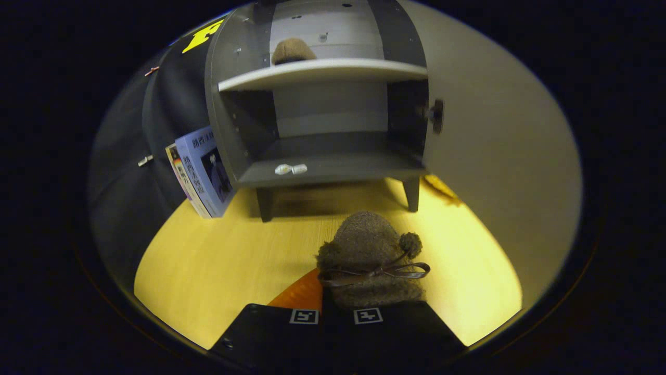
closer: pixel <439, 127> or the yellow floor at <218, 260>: Pixel <439, 127>.
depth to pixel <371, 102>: 43 cm.
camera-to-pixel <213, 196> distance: 34 cm.
